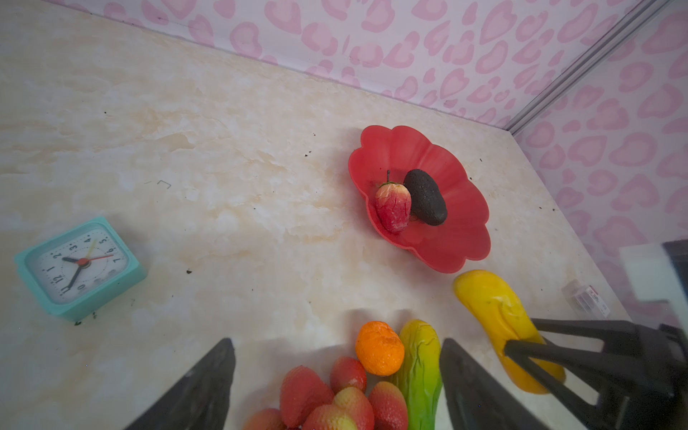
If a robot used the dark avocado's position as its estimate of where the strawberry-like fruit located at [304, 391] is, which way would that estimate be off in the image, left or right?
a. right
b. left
a

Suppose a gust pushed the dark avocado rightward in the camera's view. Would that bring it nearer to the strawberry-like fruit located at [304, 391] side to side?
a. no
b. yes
a

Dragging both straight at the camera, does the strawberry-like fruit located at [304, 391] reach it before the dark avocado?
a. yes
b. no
a

